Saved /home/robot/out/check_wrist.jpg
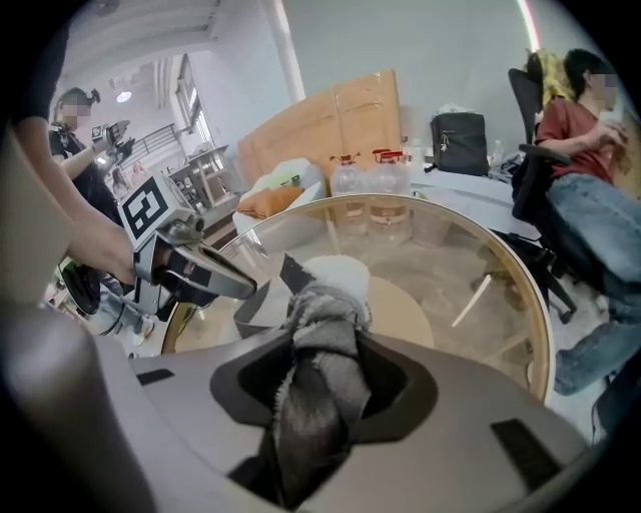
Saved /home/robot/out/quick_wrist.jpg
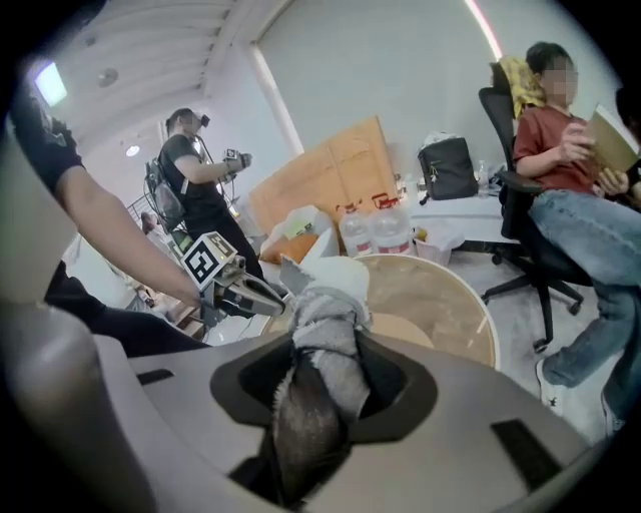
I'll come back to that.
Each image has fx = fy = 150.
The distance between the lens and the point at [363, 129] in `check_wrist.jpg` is eighty-eight centimetres.
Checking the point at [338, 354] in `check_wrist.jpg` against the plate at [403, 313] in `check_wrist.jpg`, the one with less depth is the point at [338, 354] in `check_wrist.jpg`.
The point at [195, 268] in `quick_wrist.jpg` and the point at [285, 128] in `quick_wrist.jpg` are two hundred centimetres apart.
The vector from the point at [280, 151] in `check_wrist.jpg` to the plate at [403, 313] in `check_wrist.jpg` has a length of one hundred eighty-five centimetres.
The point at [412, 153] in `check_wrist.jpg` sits eighty-nine centimetres from the camera.
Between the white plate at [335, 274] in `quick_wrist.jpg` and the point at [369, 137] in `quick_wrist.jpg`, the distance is one hundred twenty-seven centimetres.
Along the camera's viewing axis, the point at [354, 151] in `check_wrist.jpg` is one hundred two centimetres out.
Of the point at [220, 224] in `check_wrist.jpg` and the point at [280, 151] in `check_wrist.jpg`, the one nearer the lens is the point at [280, 151] in `check_wrist.jpg`.
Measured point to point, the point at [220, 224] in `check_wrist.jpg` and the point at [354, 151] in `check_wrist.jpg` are one hundred seventy-five centimetres apart.
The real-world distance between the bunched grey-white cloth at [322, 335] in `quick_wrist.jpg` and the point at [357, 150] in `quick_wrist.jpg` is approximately one hundred thirty-five centimetres.
